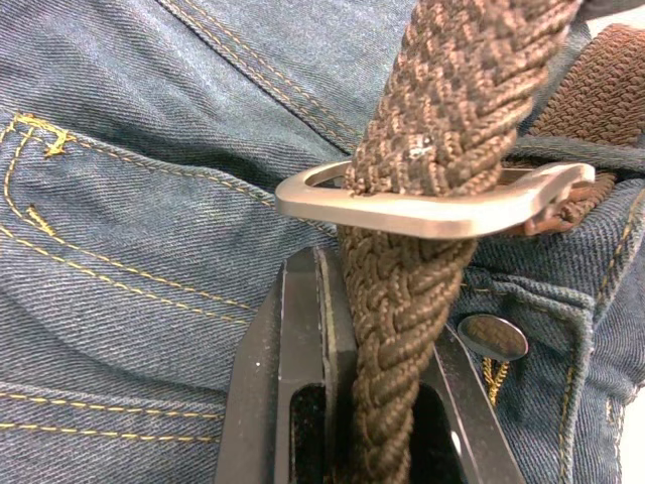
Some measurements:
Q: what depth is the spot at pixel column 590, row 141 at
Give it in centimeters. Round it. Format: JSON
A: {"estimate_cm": 11}
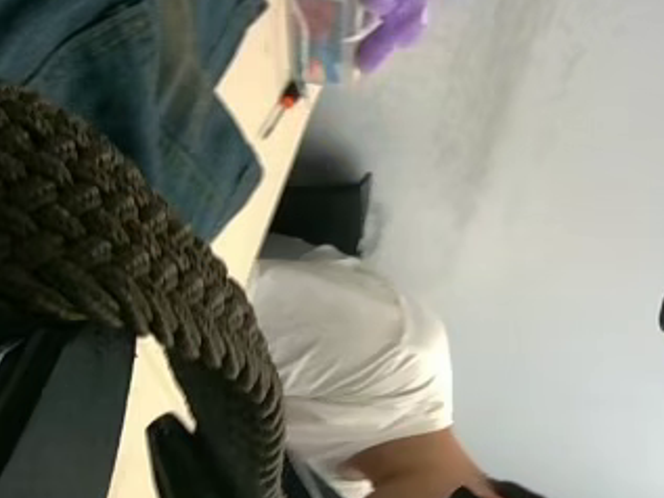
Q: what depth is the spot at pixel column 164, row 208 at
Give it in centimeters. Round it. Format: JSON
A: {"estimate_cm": 9}
